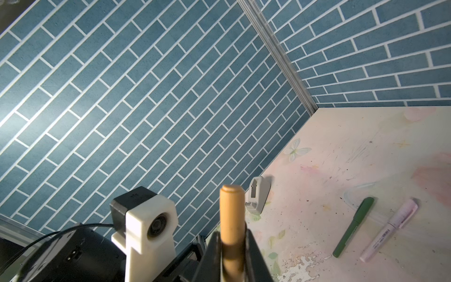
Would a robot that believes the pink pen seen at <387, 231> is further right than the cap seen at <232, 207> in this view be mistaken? no
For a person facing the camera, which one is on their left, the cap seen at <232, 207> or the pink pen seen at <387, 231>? the pink pen
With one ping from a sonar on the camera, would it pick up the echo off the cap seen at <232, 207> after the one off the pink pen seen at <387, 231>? no
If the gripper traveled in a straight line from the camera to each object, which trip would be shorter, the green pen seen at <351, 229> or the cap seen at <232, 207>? the cap
